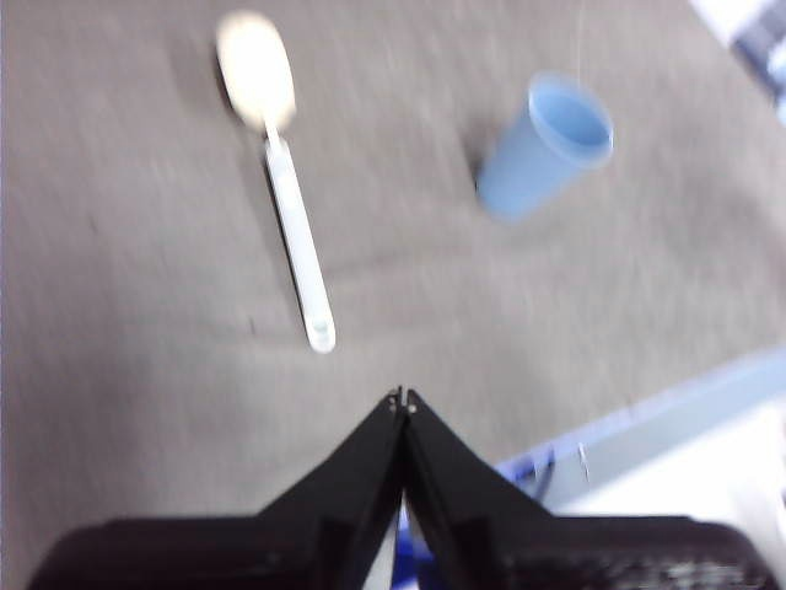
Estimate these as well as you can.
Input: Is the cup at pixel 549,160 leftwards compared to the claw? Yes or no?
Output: No.
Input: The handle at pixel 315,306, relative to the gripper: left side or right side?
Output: left
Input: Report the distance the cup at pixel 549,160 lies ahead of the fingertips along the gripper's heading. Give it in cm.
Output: 33.6
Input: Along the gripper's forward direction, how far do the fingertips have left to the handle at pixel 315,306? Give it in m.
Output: 0.247
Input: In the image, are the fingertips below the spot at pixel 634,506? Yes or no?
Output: No.
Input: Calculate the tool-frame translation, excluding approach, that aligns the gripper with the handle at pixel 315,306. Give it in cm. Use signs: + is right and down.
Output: (-6.1, 7.2)
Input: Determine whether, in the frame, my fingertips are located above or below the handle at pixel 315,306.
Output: Below.
